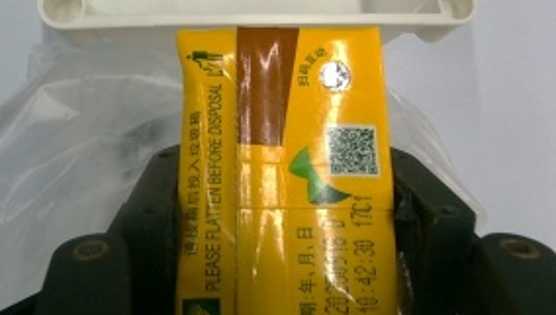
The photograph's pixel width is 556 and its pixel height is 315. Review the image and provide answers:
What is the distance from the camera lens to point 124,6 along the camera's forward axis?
0.251 metres

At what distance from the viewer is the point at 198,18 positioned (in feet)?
0.582

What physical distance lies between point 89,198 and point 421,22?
0.574 ft

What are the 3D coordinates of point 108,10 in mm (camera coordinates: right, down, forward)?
(-101, -87, 249)

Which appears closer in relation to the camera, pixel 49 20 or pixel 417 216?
pixel 417 216

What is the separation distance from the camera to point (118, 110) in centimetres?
18.8

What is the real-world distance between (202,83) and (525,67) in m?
0.280

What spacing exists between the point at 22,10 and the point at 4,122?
109 millimetres

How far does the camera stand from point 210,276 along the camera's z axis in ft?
0.224

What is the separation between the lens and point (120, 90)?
0.183m

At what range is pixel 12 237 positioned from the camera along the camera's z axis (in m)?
0.170

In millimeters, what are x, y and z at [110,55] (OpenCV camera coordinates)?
(-74, -45, 184)

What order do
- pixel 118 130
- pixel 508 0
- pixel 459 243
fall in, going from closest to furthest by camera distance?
pixel 459 243 < pixel 118 130 < pixel 508 0

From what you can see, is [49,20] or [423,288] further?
[49,20]

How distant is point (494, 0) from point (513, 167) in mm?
114

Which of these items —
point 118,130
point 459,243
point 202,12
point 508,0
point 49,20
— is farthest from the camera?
point 508,0

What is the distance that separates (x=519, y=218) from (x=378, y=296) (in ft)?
0.811

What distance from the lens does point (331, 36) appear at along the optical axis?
0.089 m

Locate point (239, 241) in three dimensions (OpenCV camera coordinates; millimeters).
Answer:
(-6, 14, 68)

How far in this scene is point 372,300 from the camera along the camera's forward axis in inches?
2.84

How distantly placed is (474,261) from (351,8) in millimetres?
231

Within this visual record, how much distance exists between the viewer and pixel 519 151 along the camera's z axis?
0.284 m
